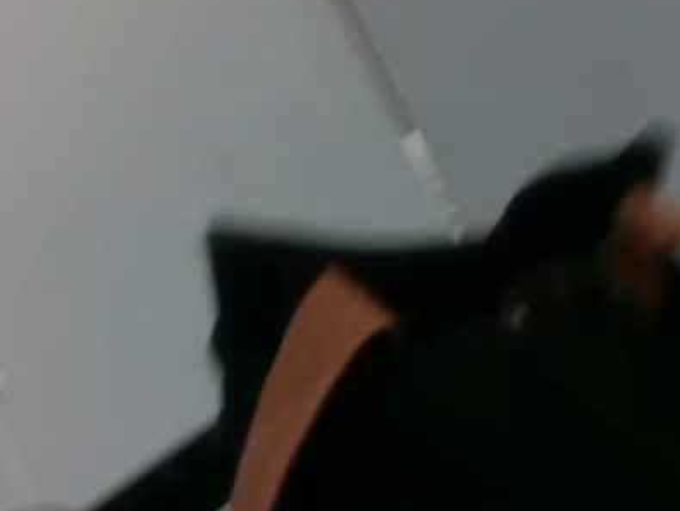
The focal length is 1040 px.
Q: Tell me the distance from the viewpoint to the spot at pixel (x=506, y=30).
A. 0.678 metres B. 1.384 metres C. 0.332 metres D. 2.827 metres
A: A. 0.678 metres
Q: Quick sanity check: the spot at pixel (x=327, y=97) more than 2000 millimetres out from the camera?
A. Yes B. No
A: B. No
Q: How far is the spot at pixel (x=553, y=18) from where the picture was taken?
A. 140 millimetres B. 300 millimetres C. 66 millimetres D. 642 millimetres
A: D. 642 millimetres
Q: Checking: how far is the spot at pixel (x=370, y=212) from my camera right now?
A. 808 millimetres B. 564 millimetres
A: A. 808 millimetres
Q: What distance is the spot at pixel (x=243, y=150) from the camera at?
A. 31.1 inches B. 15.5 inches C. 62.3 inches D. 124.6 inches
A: A. 31.1 inches
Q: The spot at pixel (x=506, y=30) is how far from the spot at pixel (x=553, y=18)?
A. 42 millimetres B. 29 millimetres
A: A. 42 millimetres
